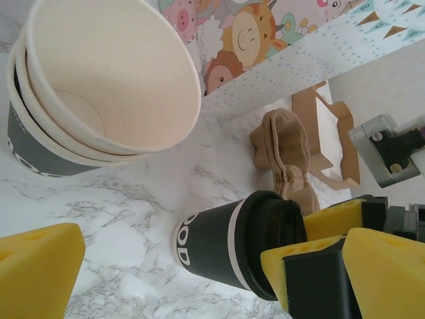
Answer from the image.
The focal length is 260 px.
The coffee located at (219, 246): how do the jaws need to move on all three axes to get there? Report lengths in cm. Right: 0.4 centimeters, then down: 9.8 centimeters, then forward: 8.5 centimeters
